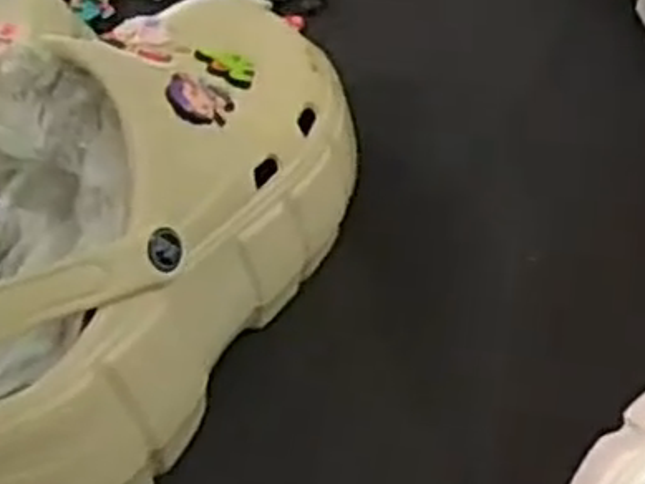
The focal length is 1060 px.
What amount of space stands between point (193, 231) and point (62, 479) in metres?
0.101

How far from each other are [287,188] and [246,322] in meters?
0.059

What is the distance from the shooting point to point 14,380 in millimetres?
359

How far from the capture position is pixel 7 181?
415 mm

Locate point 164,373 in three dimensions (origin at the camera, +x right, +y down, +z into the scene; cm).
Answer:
(-5.7, 4.8, 38.5)

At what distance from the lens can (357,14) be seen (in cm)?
67.4

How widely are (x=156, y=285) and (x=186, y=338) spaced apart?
0.081ft

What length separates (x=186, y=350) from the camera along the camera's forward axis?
0.394 meters

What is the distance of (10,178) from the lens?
16.35 inches

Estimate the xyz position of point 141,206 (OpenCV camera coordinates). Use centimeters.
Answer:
(-6.4, -1.2, 38.3)

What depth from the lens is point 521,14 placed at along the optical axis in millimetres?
728

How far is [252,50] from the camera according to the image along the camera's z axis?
47.5 cm

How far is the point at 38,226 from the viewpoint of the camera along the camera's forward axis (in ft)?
1.316

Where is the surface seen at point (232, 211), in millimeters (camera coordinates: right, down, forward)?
(-34, -11, 418)

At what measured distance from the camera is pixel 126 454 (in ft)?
1.239
